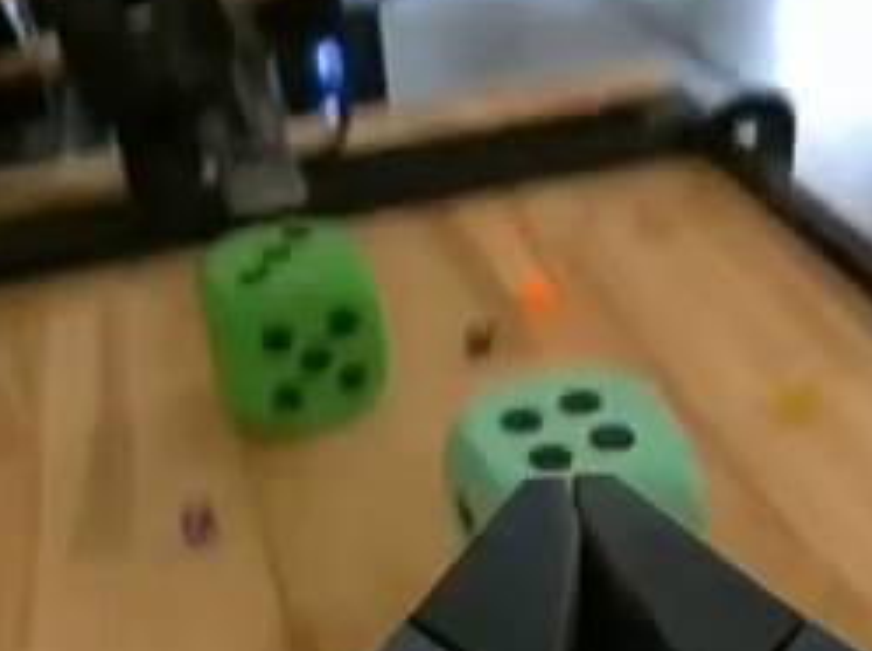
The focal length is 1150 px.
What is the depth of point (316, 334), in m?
0.542
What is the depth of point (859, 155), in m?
2.730
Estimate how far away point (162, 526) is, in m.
0.517
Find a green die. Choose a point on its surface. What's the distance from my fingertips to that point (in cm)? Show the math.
Where the fingertips would meet: at (592, 544), depth: about 10.9 cm
Green die: at (288, 299), depth: about 53.0 cm
Forward = object depth - fingertip depth = 53.0 - 10.9 = 42.1 cm
Right of the fingertips: about -9.9 cm
Down from the fingertips: about -4.1 cm
Distance = sqrt(forward^2 + right^2 + down^2) = sqrt(42.1^2 + (-9.9)^2 + (-4.1)^2) = 43.4 cm
